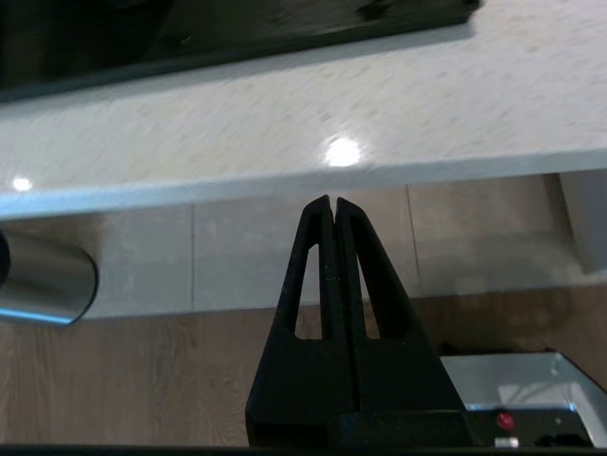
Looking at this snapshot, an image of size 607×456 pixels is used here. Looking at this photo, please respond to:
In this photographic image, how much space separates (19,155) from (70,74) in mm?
71

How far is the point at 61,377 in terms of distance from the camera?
3.691 feet

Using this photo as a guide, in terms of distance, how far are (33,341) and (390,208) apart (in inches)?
42.75

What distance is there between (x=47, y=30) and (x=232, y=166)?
7.46 inches

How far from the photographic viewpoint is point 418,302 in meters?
1.081

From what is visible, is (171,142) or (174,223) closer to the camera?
(171,142)

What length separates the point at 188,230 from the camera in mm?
1189

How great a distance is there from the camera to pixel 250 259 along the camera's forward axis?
1.152 m

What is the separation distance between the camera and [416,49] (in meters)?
0.293

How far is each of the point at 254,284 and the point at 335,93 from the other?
2.944 feet

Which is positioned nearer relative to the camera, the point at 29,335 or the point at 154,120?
the point at 154,120

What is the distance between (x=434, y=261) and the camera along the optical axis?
1.102 m

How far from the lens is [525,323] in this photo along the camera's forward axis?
104.9 centimetres

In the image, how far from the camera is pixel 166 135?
0.955ft

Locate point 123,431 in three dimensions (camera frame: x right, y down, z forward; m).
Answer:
(-0.483, 0.547, 1.080)

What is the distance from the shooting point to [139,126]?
294 millimetres

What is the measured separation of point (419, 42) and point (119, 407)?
3.835 feet

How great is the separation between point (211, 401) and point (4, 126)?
0.944 meters

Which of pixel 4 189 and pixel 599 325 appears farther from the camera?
pixel 599 325

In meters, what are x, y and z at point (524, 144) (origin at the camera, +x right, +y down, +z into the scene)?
(0.146, -0.055, 0.271)

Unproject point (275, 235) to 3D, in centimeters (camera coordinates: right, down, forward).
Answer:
(-7.7, 2.1, 115.9)
